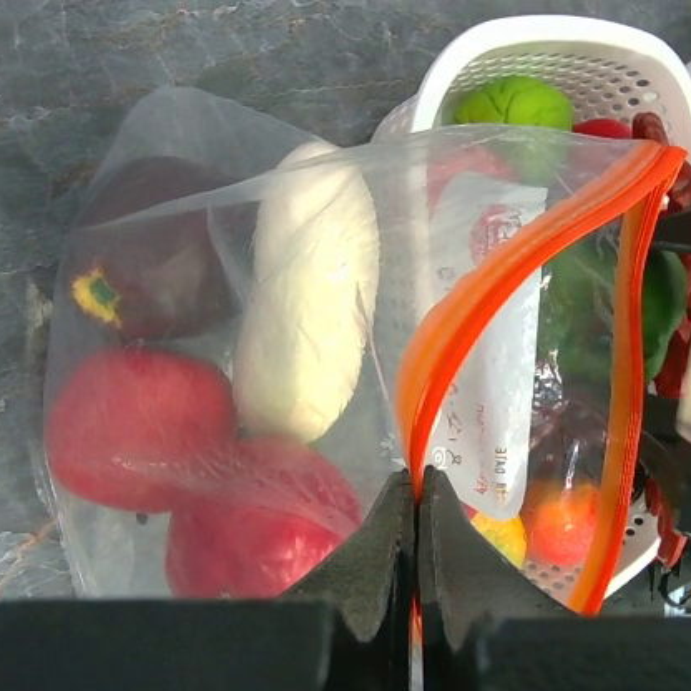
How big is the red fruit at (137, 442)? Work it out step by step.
Actual span ≈ 6.6 cm
Edges: (127, 508), (153, 351)
Span in pixels = √((153 - 127)² + (508 - 351)²) = 159 px
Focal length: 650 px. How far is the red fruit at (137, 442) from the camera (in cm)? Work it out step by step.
Depth = focal length · actual span / span in pixels = 650 · 6.6 / 159 = 27.0 cm
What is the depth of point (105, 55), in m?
0.287
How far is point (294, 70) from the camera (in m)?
0.340
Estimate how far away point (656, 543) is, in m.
0.482
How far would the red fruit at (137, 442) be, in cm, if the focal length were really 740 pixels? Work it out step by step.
Depth = focal length · actual span / span in pixels = 740 · 6.6 / 159 = 30.7 cm
